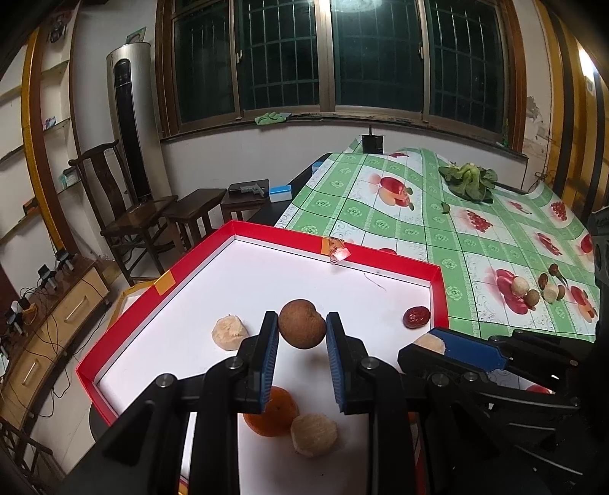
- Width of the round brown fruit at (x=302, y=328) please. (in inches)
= 0.9
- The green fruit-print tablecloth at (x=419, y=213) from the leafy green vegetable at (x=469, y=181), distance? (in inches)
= 9.3
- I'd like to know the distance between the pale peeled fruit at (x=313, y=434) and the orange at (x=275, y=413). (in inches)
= 1.0
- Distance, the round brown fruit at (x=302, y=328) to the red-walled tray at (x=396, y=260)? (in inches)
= 6.5
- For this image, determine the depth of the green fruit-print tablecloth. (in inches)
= 15.1
